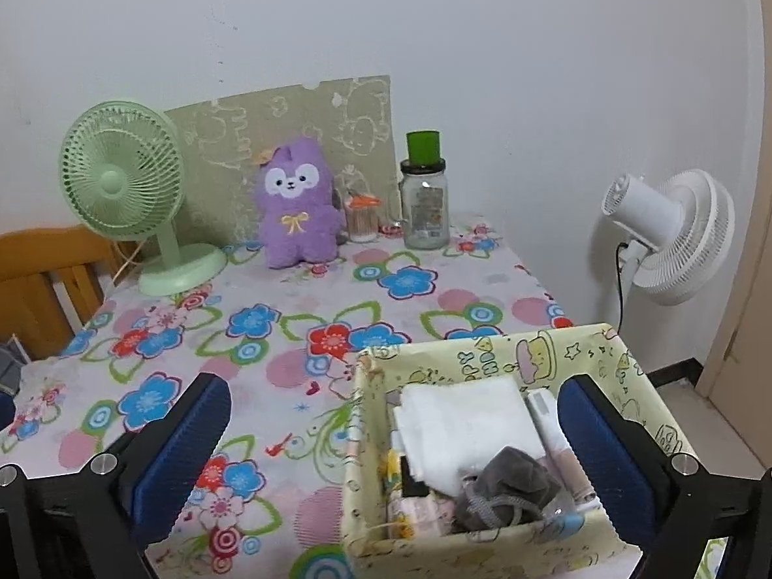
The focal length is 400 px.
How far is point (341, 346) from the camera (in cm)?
44.9
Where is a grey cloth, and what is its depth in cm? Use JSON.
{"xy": [511, 492], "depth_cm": 18.2}
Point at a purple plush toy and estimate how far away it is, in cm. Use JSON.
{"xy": [300, 224], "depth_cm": 62.2}
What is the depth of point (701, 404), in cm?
105.7
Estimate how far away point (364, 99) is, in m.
0.68
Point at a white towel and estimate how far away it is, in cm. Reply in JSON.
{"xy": [452, 427], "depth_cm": 22.8}
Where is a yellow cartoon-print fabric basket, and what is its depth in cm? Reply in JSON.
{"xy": [528, 551], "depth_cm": 15.6}
